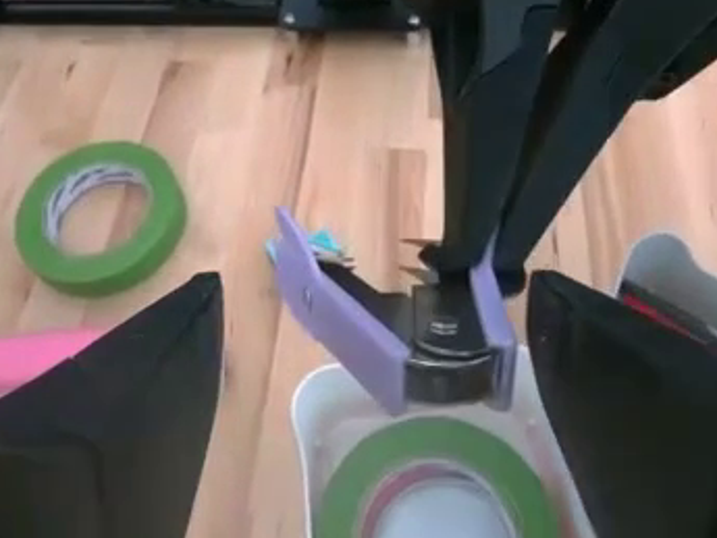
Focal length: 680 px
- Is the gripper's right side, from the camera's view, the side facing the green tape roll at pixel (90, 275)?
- no
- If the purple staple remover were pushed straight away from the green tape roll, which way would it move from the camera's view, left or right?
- right
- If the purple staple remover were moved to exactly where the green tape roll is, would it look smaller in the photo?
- yes
